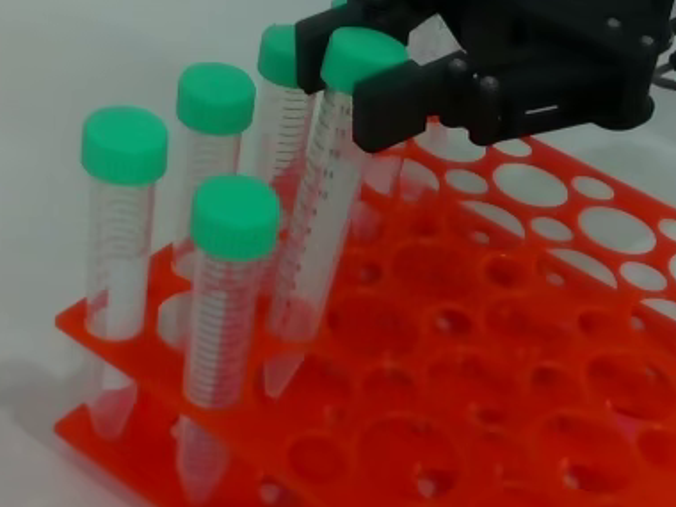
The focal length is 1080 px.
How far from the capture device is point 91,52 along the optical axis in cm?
50.7

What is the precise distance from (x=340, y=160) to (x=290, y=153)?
0.195ft

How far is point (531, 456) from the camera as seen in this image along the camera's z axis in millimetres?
294

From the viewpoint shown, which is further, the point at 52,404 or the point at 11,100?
the point at 11,100

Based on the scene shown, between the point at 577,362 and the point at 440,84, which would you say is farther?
the point at 577,362

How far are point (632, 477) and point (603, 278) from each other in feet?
0.380

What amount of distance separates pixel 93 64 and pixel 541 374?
0.273 meters

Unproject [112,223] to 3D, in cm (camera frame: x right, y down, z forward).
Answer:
(-5.3, -0.7, 25.8)

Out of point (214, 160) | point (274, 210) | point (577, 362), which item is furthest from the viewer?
point (577, 362)

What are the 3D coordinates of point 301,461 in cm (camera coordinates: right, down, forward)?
(-0.9, 5.3, 27.5)

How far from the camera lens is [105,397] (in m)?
0.303

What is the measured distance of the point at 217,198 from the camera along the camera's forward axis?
0.761ft

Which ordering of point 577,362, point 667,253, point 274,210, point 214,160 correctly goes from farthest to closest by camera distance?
point 667,253 > point 577,362 > point 214,160 > point 274,210

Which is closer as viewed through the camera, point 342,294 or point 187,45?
point 342,294

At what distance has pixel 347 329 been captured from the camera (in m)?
0.324

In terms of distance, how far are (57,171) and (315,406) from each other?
0.191 meters

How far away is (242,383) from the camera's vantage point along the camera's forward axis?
0.919 ft

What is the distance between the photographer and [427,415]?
0.298m

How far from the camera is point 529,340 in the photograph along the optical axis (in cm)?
33.9

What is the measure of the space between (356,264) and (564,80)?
0.112 meters

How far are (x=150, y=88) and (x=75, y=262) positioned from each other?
129 mm

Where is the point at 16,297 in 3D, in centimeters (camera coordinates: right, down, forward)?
(-10.9, 1.5, 37.1)

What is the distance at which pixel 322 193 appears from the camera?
274 mm
